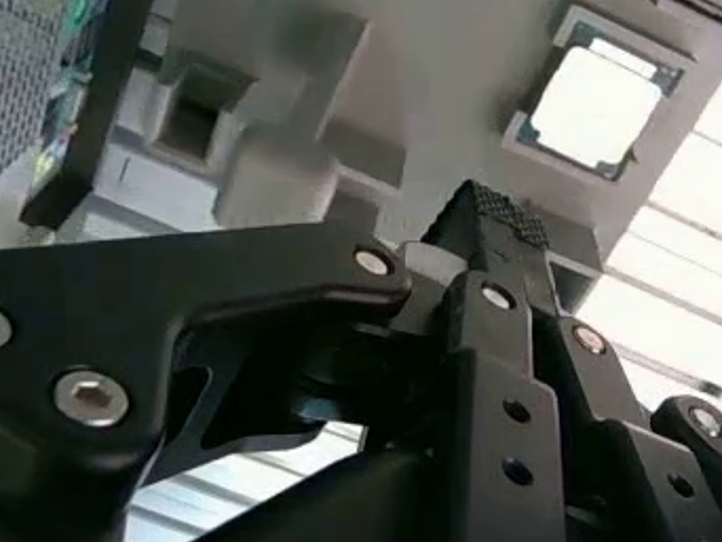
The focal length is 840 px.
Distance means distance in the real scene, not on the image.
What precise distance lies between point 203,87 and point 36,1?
87 mm

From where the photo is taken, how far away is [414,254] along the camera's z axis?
0.462 ft

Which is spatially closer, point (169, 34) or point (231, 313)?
point (231, 313)

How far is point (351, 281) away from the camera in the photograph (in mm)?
110

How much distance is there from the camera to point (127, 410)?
76mm

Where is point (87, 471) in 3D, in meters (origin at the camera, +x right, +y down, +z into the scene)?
(-0.022, 0.016, 0.070)

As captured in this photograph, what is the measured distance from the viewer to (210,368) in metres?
0.098

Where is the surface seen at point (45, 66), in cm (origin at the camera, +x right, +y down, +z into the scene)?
(-11.0, -7.2, 30.4)

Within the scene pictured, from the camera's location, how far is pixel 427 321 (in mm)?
118

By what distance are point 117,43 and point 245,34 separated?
5.1cm

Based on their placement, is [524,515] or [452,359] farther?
[452,359]

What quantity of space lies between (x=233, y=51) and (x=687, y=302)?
24.3cm

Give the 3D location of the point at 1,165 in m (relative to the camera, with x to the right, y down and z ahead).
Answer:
(-0.126, -0.037, 0.304)

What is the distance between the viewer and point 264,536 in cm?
7.4

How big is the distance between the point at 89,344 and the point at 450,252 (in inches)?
3.04

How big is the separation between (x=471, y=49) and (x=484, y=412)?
275 mm

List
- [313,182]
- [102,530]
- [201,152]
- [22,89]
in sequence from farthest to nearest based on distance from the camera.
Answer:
[201,152]
[22,89]
[313,182]
[102,530]

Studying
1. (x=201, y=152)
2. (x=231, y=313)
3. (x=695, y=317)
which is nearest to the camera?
(x=231, y=313)

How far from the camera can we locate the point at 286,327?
0.105 m

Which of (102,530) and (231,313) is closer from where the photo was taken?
(102,530)

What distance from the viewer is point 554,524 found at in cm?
7.8

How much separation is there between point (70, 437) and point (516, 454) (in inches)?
1.69

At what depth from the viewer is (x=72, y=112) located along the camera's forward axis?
1.161 ft
